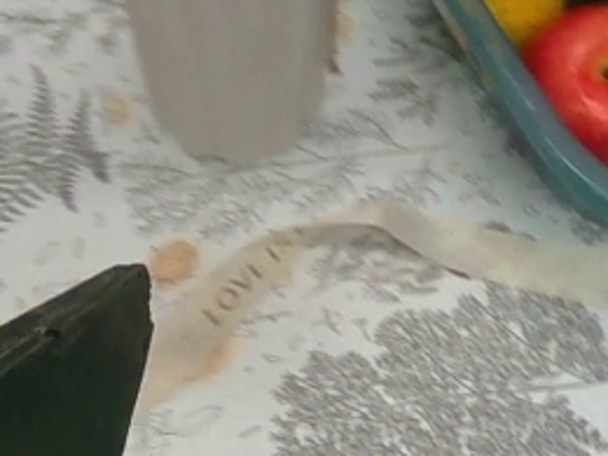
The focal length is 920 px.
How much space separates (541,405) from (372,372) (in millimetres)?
75

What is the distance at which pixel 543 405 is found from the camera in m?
0.400

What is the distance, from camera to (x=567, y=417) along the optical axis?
0.399m

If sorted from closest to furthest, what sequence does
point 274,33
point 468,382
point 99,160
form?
point 274,33
point 468,382
point 99,160

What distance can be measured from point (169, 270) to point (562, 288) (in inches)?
7.03

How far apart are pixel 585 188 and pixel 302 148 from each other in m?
0.144

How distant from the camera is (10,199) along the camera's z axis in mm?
427

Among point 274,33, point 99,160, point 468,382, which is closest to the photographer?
point 274,33

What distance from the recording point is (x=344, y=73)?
45.3 cm

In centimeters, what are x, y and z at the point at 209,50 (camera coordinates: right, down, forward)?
(-3.4, -6.4, 33.5)

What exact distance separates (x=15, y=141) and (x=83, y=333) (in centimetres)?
33.3

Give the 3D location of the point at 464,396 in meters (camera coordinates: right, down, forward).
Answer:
(0.070, 0.073, 0.401)

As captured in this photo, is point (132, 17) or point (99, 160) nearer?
point (132, 17)

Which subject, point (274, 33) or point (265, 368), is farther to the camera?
point (265, 368)

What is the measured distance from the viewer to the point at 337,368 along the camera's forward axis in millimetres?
404

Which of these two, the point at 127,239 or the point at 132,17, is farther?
the point at 127,239

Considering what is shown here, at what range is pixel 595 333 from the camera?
0.411 metres

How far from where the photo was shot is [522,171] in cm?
43.7

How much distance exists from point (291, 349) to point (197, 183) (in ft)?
0.291

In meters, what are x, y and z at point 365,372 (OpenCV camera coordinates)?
(0.028, 0.063, 0.404)

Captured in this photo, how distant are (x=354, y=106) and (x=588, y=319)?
15.0 centimetres

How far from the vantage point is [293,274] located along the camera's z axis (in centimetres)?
41.8

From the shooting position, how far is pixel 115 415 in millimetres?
138
